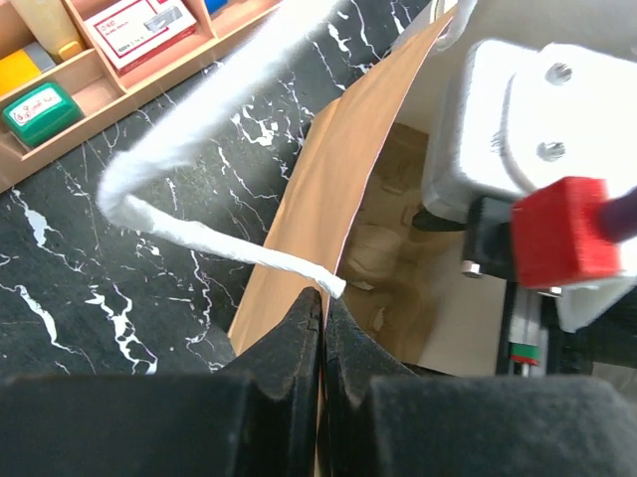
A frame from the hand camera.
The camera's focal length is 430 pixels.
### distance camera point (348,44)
The camera is 41.0 cm from point (348,44).

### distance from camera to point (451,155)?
Maybe 9.5 cm.

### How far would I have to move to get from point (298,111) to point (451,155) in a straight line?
Somewhere around 31.7 cm.

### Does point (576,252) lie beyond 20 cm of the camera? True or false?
False.

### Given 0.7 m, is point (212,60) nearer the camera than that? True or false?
True.

